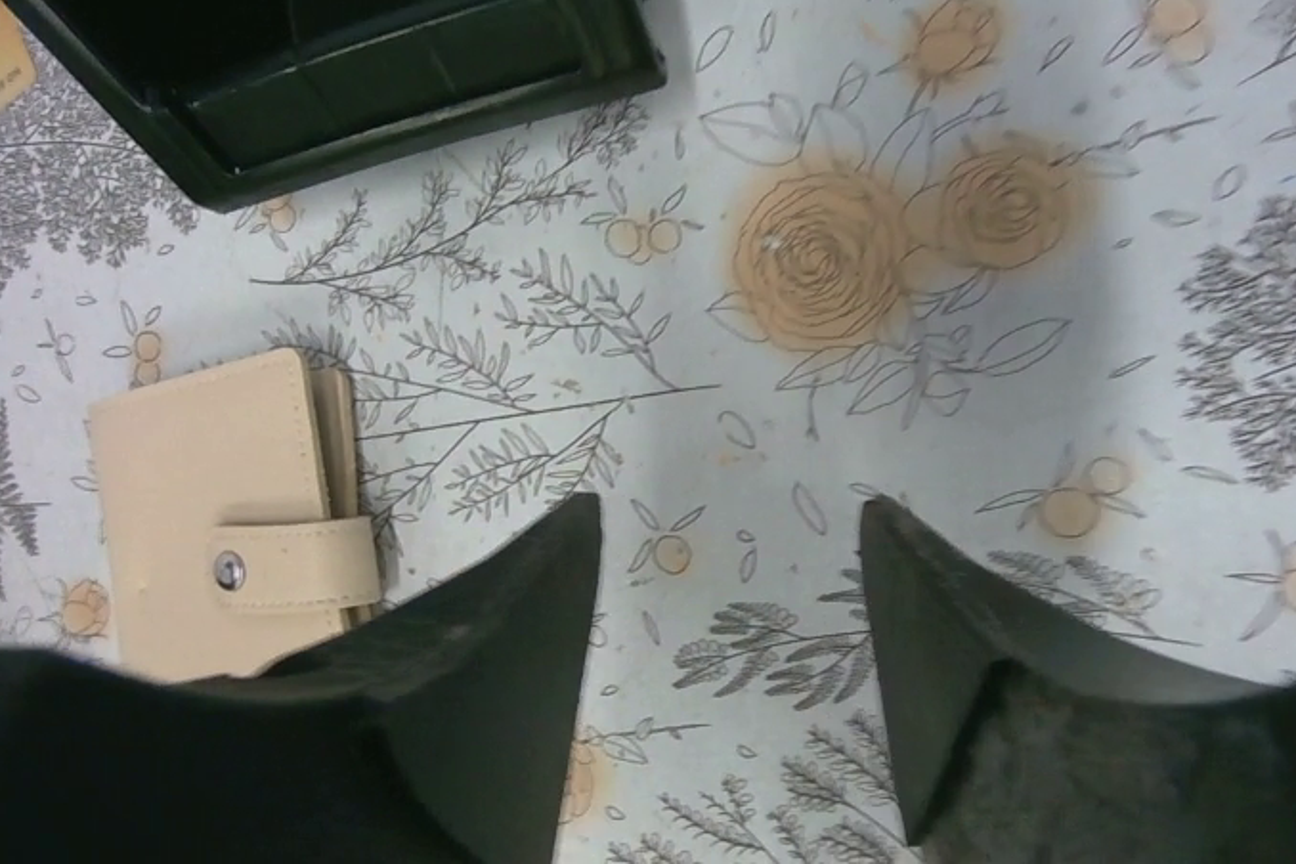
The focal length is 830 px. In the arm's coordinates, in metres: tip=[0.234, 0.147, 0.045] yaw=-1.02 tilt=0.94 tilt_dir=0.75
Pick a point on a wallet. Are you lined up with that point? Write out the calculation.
Wallet: pixel (222, 444)
Where the gripper would land if lowered straight down: (780, 500)
Gap right in the picture ≈ -0.144 m
Gap up in the picture ≈ 0.014 m
Picture right, in the arm's axes = (cos(yaw), sin(yaw)) = (cos(-1.02), sin(-1.02)) = (0.523, -0.852)
Picture up, in the arm's axes = (-sin(yaw), cos(yaw)) = (0.852, 0.523)
Move = gap right * picture right + gap up * picture up = -0.144 * (0.523, -0.852) + 0.014 * (0.852, 0.523) = (-0.063, 0.130) m
New position = tip + move = (0.234, 0.147) + (-0.063, 0.130) = (0.171, 0.277) m
Distance to move = sqrt((-0.063)^2 + 0.130^2) = 0.144 m
Lined up (within 0.02 m)? 0.144 >= 0.02, so no
